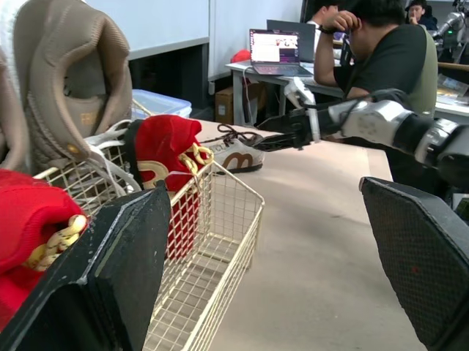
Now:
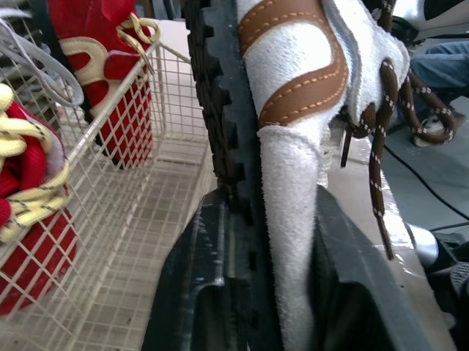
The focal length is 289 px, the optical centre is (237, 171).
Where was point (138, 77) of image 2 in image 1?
[189, 189]
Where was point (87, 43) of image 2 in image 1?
[155, 165]
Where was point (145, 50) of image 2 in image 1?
[198, 169]
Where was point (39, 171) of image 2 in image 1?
hidden
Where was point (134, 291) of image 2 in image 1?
out of view
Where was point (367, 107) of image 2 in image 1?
moved
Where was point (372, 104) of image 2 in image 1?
moved
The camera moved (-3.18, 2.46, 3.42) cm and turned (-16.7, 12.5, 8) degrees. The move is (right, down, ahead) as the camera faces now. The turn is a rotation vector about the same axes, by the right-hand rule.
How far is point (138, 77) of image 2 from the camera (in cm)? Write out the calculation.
In image 1: (189, 189)
Lens distortion: small
With the camera's turn undone = (189, 189) rotated by (16.7, -12.5, -8) degrees = (116, 114)
Disparity in y = 114 − 77 = 37 px
Pixels from centre = 114 − 171 = -57 px
Depth = (focal length × move down − pixels from centre × move ahead) / disparity = (289 × 2.46 − (-57) × 3.42) / 37 = (710.94 − (-194.94)) / 37 = 905.88 / 37 = 24.5 cm
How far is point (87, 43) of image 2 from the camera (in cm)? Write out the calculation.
In image 1: (155, 165)
Lens distortion: small
With the camera's turn undone = (155, 165) rotated by (16.7, -12.5, -8) degrees = (69, 91)
Disparity in y = 91 − 43 = 48 px
Pixels from centre = 91 − 171 = -80 px
Depth = (focal length × move down − pixels from centre × move ahead) / disparity = (289 × 2.46 − (-80) × 3.42) / 48 = (710.94 − (-273.6)) / 48 = 984.54 / 48 = 20.5 cm
